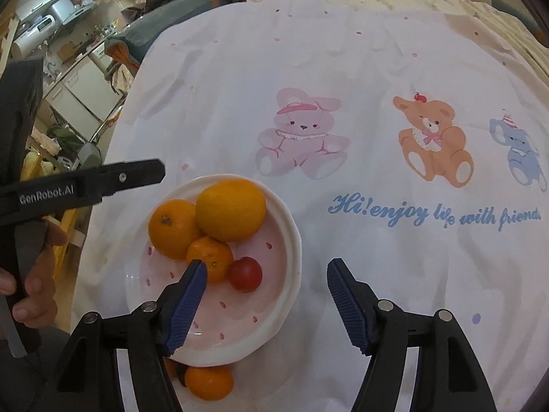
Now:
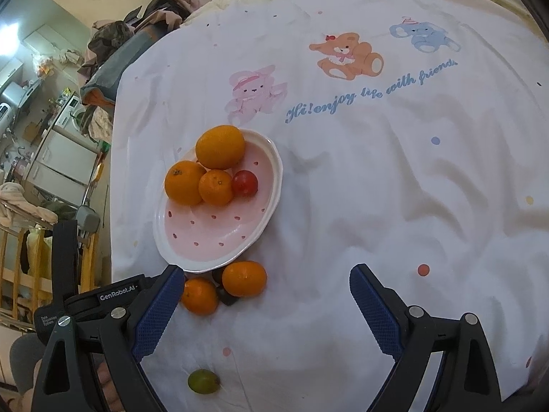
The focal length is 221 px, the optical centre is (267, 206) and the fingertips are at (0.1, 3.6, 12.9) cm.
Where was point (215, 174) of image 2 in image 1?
[212, 251]
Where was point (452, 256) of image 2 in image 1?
out of view
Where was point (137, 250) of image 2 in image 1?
[105, 269]
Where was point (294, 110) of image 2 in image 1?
[347, 200]
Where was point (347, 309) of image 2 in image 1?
out of view
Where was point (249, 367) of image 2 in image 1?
out of view
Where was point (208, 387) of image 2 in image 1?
out of view
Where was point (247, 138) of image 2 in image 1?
[270, 207]
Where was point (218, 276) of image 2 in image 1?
[182, 372]
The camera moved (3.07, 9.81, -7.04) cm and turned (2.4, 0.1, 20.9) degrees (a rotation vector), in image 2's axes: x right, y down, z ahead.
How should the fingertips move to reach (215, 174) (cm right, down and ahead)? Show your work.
Same point in image 1: (212, 251)
Lens distortion: small
Corrected for the turn = (212, 251) rotated by (-2.4, -0.1, -20.9) degrees = (233, 278)
Shift in y = 278 − 174 = 104 px
Pixels from centre = 278 − 206 = 72 px
Depth = (focal length × move down − pixels from centre × move ahead) / shift = (221 × 9.81 − 72 × (-7.04)) / 104 = (2168.01 − (-506.88)) / 104 = 2674.89 / 104 = 25.7 cm
Right of the camera = (x − centre x) × depth / focal length = (215 − 267) × 25.7 / 221 = -6.0 cm
Down from the camera = (y − centre y) × depth / focal length = (174 − 206) × 25.7 / 221 = -3.7 cm
From the fingertips = (right, down, depth) − fingertips = (-6.0, -3.7, 25.7) − (0.1, 3.6, 12.9) = (-6.1, -7.3, 12.8) cm
Between the fingers? no
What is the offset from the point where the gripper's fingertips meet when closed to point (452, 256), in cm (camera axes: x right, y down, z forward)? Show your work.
Same point in image 1: out of view, so can't triangulate
Depth ≈ 13.3 cm
Right of the camera ≈ 15.6 cm
Down from the camera ≈ 4.2 cm
From the fingertips = (right, down, depth) − fingertips = (15.6, 4.2, 13.3) − (0.1, 3.6, 12.9) = (15.5, 0.6, 0.4) cm
Between the fingers? no
